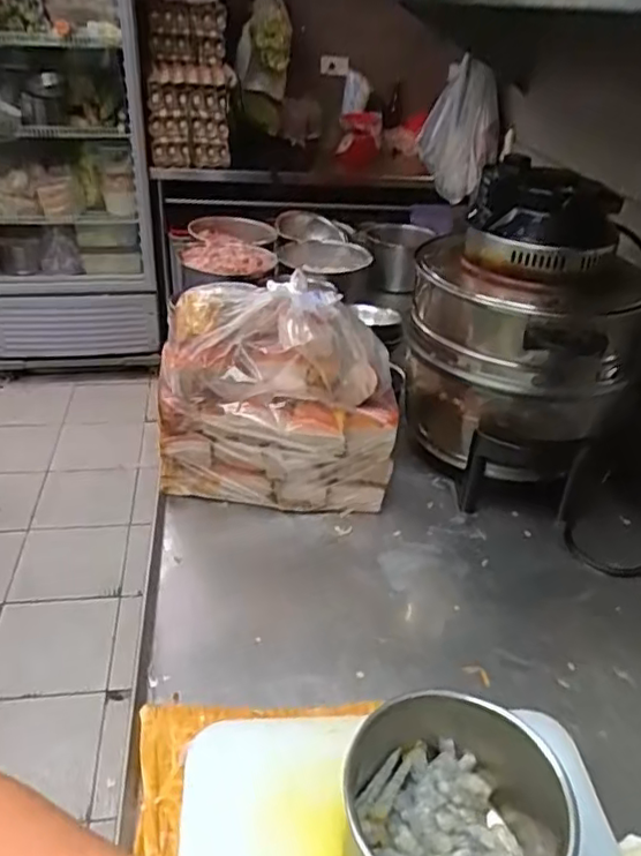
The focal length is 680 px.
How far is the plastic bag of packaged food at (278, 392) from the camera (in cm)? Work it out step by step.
Edges: (296, 270), (296, 511)
Physical span ≈ 31.3 cm
Span in pixels = 511 − 270 = 241 px
Depth = focal length × physical span ÷ span in pixels = 680 × 31.3 ÷ 241 = 88.3 cm
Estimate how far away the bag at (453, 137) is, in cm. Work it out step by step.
Edges: (493, 72), (438, 194)
Physical span ≈ 32.2 cm
Span in pixels = √((493 − 438)² + (194 − 72)²) = 134 px
Depth = focal length × physical span ÷ span in pixels = 680 × 32.2 ÷ 134 = 163.4 cm
